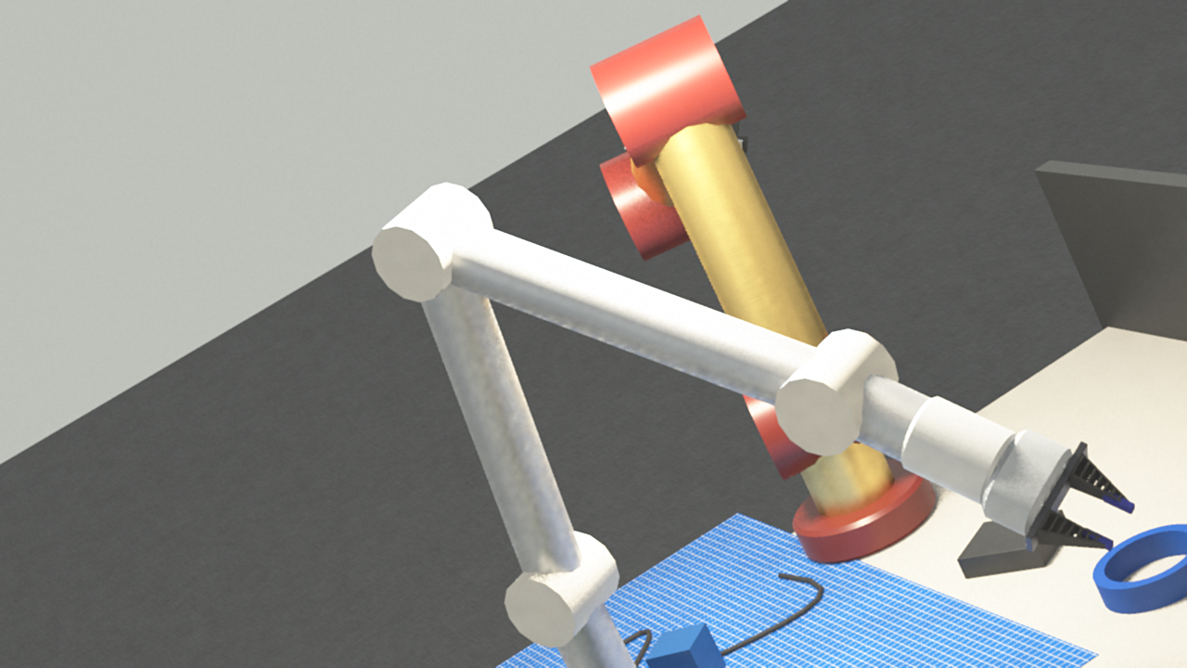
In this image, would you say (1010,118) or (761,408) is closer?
(761,408)

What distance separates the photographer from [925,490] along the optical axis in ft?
9.319

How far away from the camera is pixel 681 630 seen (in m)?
2.738

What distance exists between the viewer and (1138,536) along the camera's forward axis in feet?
8.382

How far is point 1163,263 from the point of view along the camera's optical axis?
290.3cm

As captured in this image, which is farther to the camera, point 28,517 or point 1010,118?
point 28,517

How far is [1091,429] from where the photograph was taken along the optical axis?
285.8cm

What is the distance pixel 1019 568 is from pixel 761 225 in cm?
38.6

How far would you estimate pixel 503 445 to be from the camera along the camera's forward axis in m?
2.520

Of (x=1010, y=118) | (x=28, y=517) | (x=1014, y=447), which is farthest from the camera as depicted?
(x=28, y=517)

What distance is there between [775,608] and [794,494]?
191.3 cm

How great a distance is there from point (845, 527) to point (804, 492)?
189.4 centimetres

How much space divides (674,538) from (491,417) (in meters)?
2.279

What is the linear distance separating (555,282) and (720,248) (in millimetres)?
393

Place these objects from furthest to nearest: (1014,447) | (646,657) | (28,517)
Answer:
(28,517), (646,657), (1014,447)

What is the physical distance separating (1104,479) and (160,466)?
4.268 meters

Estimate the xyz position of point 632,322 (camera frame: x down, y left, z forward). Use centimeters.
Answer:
(-0.9, -3.0, 238.7)

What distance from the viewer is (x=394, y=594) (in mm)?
5086

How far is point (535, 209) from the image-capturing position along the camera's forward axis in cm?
687.8

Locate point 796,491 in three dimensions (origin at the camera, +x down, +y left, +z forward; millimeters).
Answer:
(238, -307, 4722)

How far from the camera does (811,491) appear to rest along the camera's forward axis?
2849mm

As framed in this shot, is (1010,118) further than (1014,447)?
Yes

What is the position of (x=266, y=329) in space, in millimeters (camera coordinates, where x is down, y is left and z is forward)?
(-9, 730, 6964)
